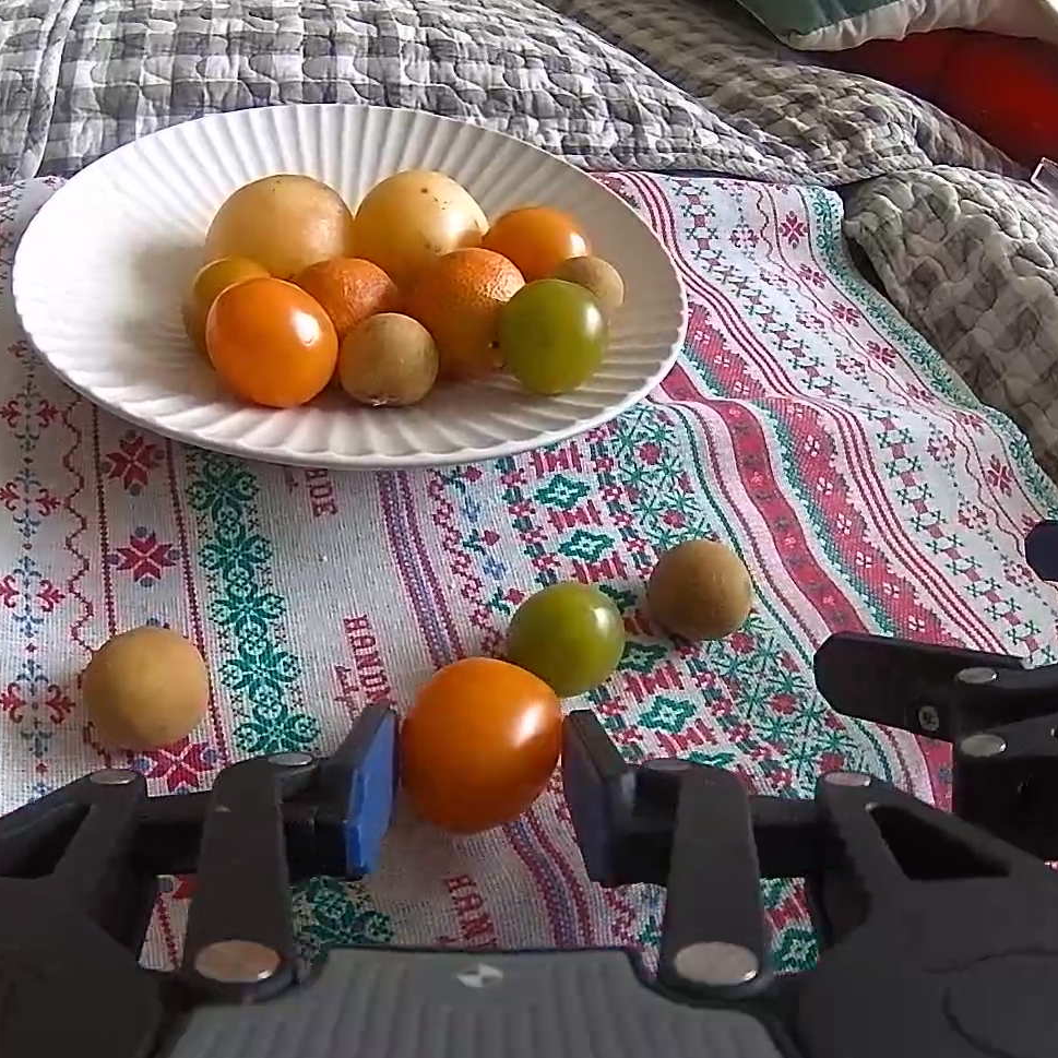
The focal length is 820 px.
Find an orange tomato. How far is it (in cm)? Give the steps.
Location: (480, 738)
Opposite edges: (439, 825), (518, 667)
Size in the image = √((518 − 439)² + (825 − 667)²) = 177 px
Real size ≈ 3.3 cm
Distance from the camera = focal length × real size / size in the image = 820 × 3.3 / 177 = 15.3 cm
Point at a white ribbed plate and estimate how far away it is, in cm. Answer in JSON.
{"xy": [110, 251], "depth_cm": 23.7}
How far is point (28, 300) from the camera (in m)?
0.197
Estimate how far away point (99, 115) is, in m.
0.298
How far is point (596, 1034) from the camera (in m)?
0.053
